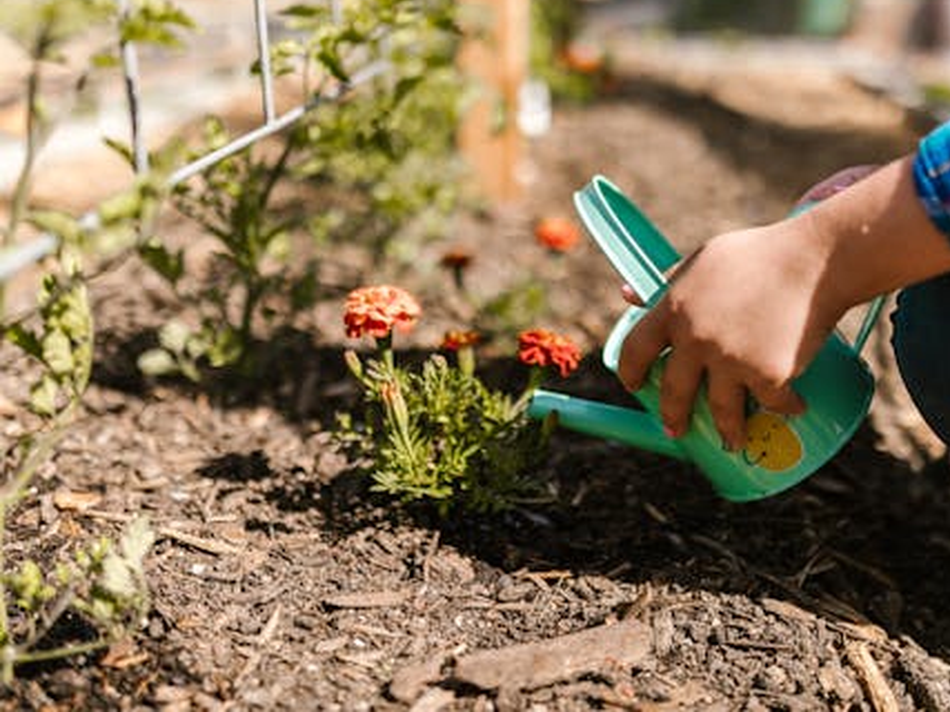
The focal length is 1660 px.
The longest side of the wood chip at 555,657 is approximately 10.9 centimeters.
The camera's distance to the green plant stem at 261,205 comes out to 112.0 centimeters.
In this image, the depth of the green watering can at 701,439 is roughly 96.0 centimeters.
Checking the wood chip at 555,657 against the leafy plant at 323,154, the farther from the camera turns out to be the leafy plant.
